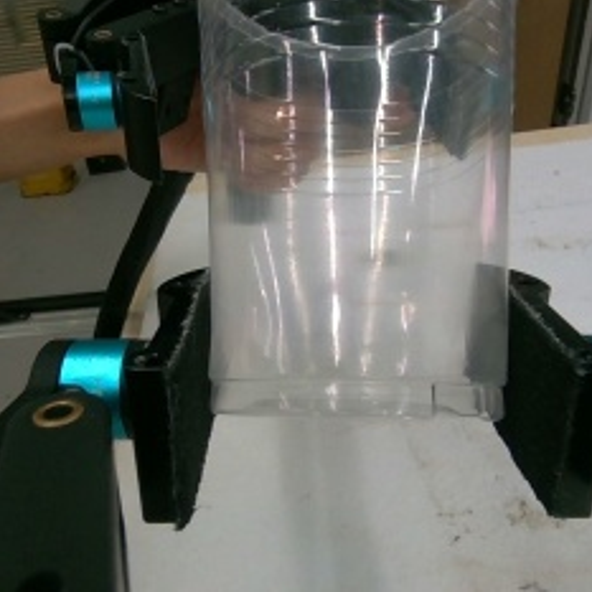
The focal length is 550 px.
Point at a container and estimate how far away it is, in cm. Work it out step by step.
Position in the image: (359, 69)
Endpoints: (212, 200), (506, 200)
Apparent size = 506 - 212 = 294 px
Actual size ~ 4.7 cm
Distance = focal length * actual size / apparent size = 550 * 4.7 / 294 = 8.8 cm
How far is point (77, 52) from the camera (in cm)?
19.3
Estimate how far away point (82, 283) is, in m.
1.610
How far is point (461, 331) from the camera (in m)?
0.086
